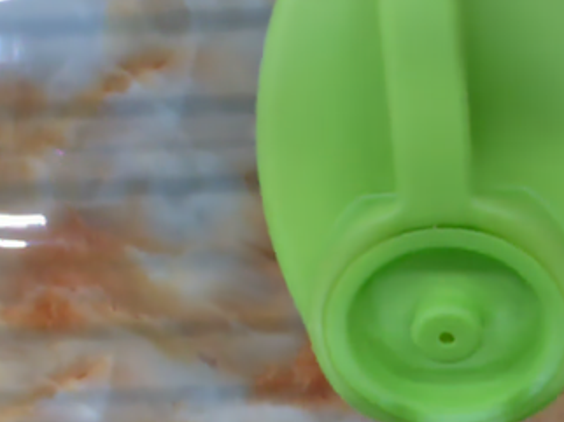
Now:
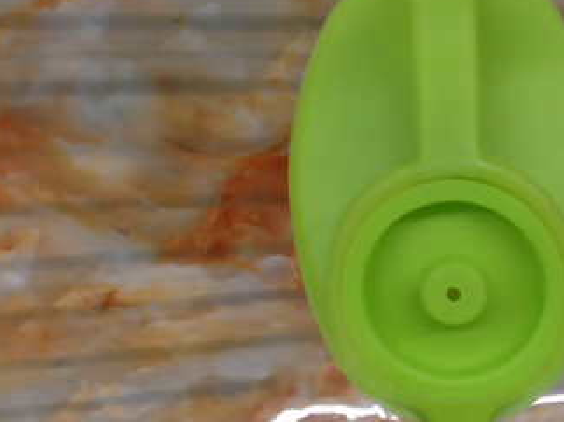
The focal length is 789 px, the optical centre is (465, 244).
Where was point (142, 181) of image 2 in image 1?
[230, 299]
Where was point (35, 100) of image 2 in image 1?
[107, 202]
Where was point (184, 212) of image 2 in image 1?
[279, 340]
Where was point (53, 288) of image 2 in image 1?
out of view
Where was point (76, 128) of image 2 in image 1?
[152, 235]
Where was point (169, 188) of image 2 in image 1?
[260, 309]
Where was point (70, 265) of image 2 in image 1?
[150, 399]
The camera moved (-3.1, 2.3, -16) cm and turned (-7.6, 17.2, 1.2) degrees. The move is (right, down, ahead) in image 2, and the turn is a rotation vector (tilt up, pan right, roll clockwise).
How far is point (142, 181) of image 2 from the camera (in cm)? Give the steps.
In image 1: (230, 299)
Lens distortion: small
With the camera's turn undone = (230, 299) rotated by (7.6, -17.2, -1.2) degrees = (-62, 202)
Disparity in x = -62 - 142 = -204 px
Pixels from centre = -62 - 465 = -527 px
Depth = (focal length * move right - pixels from centre * move ahead) / disparity = (789 * (-3.1) - (-527) * (-16)) / (-204) = (-2445.9 - 8432) / (-204) = -10877.9 / (-204) = 53.3 cm
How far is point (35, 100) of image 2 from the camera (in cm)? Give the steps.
In image 1: (107, 202)
Lens distortion: small
With the camera's turn undone = (107, 202) rotated by (7.6, -17.2, -1.2) degrees = (-249, 86)
Disparity in x = -249 - 35 = -284 px
Pixels from centre = -249 - 465 = -714 px
Depth = (focal length * move right - pixels from centre * move ahead) / disparity = (789 * (-3.1) - (-714) * (-16)) / (-284) = (-2445.9 - 11424) / (-284) = -13869.9 / (-284) = 48.8 cm
